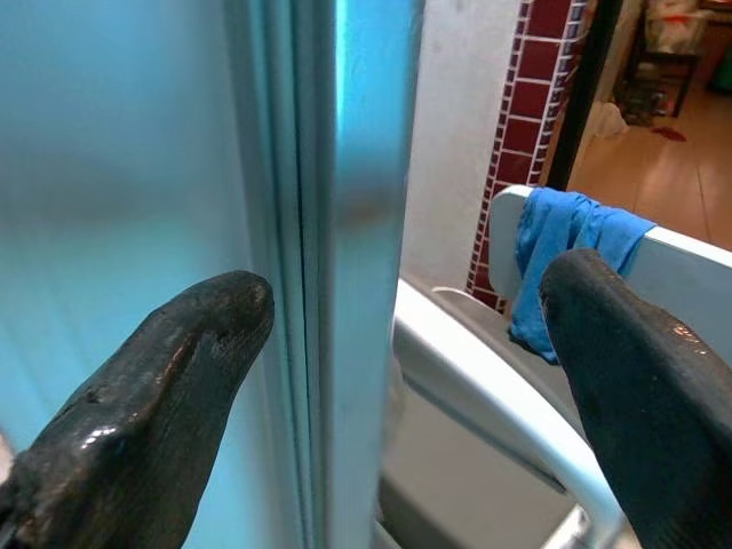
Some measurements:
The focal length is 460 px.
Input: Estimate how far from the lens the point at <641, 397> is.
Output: About 6.8 cm
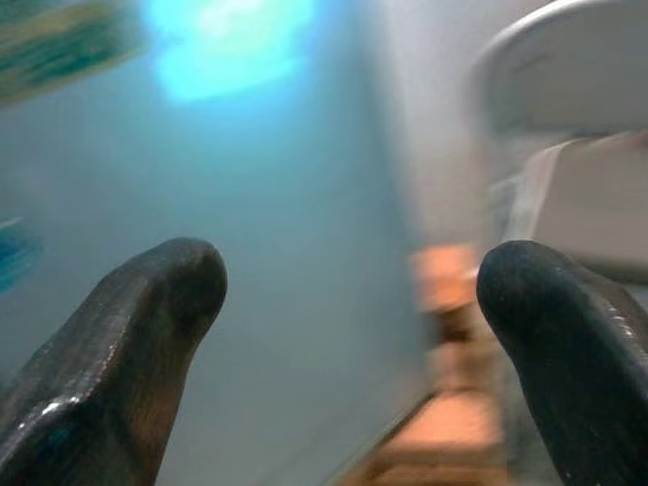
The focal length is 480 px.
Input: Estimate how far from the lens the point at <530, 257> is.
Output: About 9.1 cm
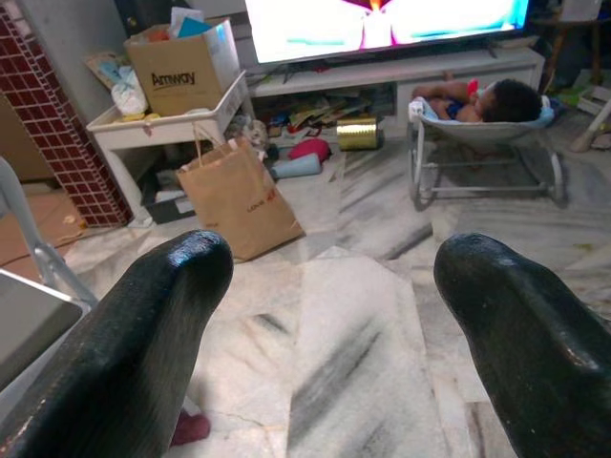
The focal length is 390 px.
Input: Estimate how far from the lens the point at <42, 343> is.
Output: About 61.1 cm
